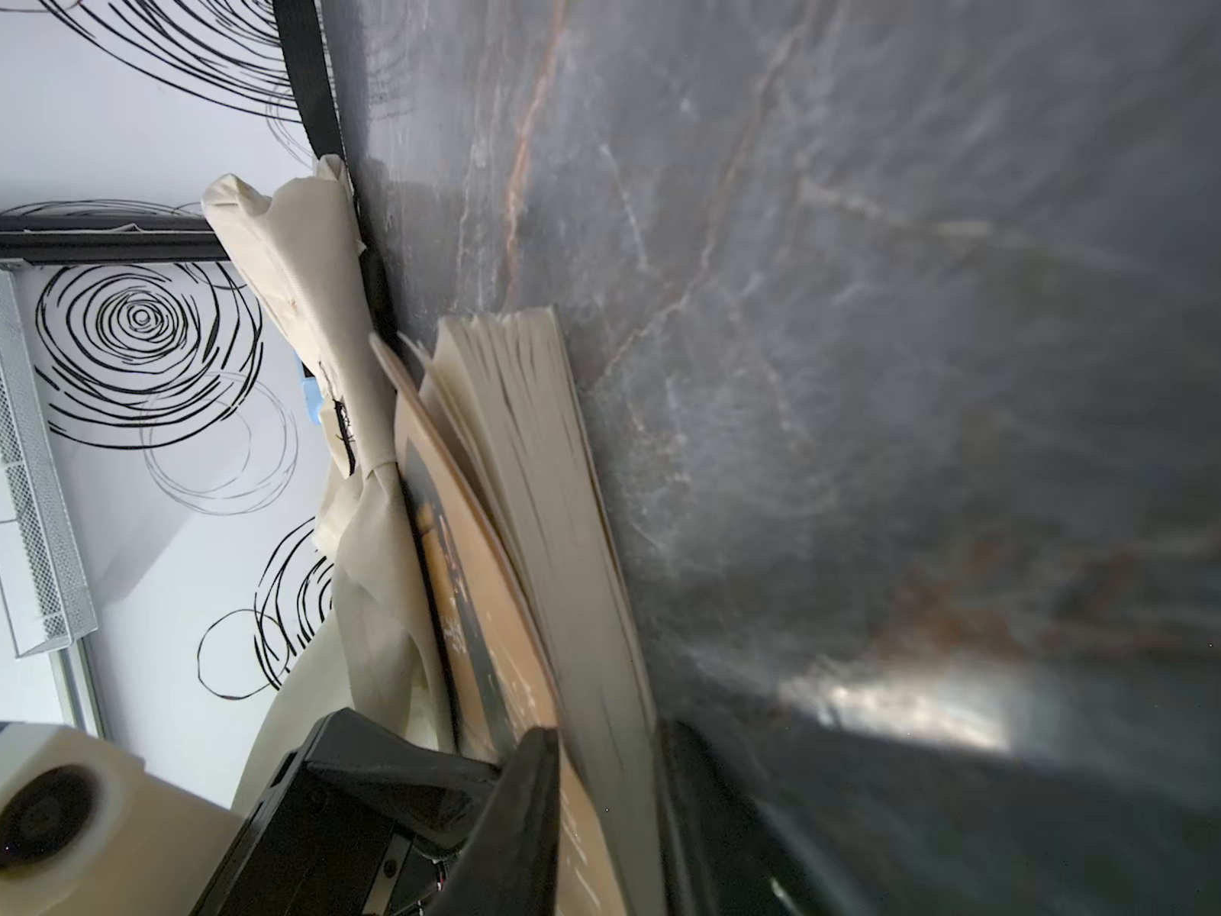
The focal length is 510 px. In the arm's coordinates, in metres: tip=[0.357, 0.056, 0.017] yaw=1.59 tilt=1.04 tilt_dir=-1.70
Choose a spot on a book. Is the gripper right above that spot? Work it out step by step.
Book: pixel (541, 643)
Going straight down, the gripper lands at: (618, 743)
Error right in the image: about -0.016 m
Error up in the image: about 0.013 m
Image right, in the arm's axes = (cos(yaw), sin(yaw)) = (cos(1.59), sin(1.59)) = (-0.019, 1.000)
Image up, in the arm's axes = (-sin(yaw), cos(yaw)) = (-1.000, -0.019)
Move = error right * image right + error up * image up = -0.016 * (-0.019, 1.000) + 0.013 * (-1.000, -0.019) = (-0.013, -0.016) m
Target = tip + move = (0.357, 0.056) + (-0.013, -0.016) = (0.344, 0.040) m
Length of the move = sqrt((-0.013)^2 + (-0.016)^2) = 0.021 m
Lined up (within 0.02 m)? 0.021 >= 0.02, so no
